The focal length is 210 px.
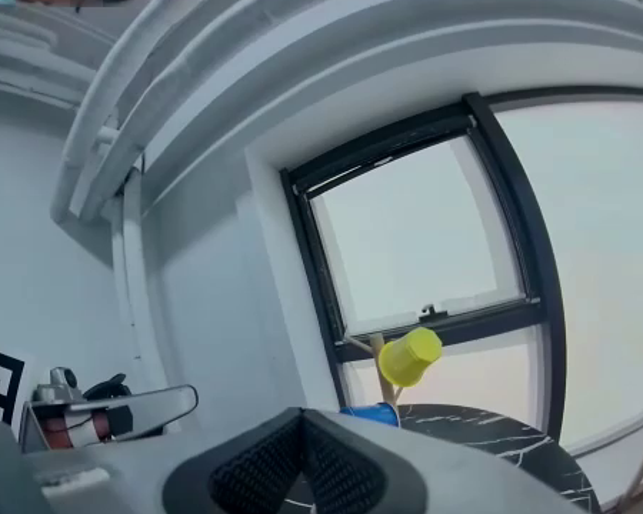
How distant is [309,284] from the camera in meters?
0.936

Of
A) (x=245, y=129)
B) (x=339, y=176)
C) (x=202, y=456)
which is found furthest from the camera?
(x=339, y=176)

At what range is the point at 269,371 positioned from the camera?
684mm

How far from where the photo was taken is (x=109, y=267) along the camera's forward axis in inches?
39.58

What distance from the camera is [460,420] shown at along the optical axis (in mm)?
427

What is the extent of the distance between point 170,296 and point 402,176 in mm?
1261

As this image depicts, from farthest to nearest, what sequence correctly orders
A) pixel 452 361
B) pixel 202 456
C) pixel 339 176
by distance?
pixel 339 176 → pixel 452 361 → pixel 202 456

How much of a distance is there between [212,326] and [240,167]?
26.22 inches

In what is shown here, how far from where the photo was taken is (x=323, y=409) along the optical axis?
2.267ft

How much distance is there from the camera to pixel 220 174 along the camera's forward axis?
2.865ft

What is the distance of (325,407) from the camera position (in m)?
0.705

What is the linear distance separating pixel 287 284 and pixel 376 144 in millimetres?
707

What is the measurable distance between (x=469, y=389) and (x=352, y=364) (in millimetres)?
533

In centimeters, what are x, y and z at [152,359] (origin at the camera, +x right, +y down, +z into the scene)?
(-73.8, 41.7, 70.2)

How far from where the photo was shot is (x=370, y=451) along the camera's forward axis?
56 millimetres

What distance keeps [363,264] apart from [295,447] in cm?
91.6

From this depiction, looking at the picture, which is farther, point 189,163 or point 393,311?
point 189,163

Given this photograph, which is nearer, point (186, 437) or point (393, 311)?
point (186, 437)

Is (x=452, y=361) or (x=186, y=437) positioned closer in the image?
(x=186, y=437)

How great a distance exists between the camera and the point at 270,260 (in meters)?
0.719

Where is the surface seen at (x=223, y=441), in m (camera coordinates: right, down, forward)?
(-0.037, 0.069, 0.058)

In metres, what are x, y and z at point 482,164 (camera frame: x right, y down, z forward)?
(0.662, -0.404, 0.787)

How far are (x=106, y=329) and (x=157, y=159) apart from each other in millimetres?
996
